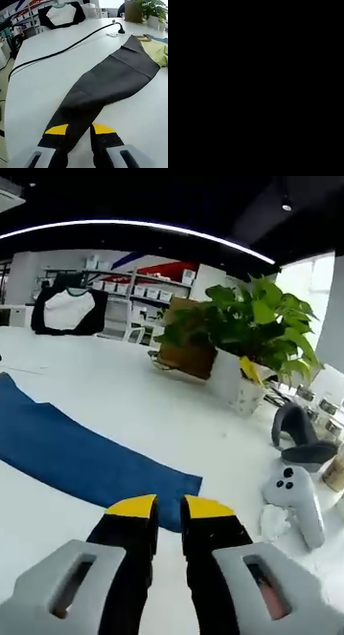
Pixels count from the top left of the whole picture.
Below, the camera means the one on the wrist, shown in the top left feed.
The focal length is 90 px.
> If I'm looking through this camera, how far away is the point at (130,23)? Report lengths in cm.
66 centimetres.
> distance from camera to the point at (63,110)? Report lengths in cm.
15 centimetres.
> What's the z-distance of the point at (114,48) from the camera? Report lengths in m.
0.28 metres.
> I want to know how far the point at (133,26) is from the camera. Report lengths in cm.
55 centimetres.
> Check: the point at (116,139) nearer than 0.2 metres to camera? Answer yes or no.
Yes.
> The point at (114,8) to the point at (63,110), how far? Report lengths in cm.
253 centimetres.
